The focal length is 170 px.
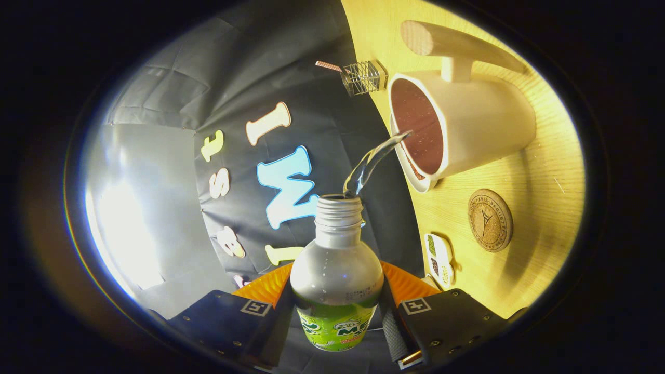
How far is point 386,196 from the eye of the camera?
633mm

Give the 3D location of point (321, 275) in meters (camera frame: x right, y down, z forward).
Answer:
(-0.009, 0.054, 0.089)

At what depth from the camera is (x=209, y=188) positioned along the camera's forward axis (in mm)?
891

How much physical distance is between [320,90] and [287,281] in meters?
0.87

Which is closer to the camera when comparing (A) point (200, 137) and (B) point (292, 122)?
(B) point (292, 122)

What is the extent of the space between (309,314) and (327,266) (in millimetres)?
54

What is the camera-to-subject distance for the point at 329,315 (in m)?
0.09

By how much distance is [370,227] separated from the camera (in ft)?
2.13

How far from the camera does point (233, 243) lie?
0.84 meters

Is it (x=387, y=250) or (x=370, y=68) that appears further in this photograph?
(x=387, y=250)

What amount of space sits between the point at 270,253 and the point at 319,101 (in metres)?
0.88

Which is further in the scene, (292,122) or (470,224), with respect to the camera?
(292,122)

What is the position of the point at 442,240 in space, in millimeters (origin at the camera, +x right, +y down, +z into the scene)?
(205, 103, 273)

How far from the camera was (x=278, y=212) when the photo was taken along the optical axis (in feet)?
2.43

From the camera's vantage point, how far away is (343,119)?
65.8 centimetres

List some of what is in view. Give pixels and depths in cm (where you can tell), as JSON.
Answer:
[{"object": "small white dish", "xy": [439, 258], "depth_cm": 30.2}, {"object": "wooden table", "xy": [545, 208]}, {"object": "white cup", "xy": [483, 130]}, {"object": "round cork coaster", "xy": [490, 219]}, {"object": "clear plastic bottle", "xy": [336, 275]}, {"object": "small wire basket", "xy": [363, 77]}]

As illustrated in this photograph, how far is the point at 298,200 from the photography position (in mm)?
712

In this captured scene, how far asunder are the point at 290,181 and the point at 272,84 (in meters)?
0.67
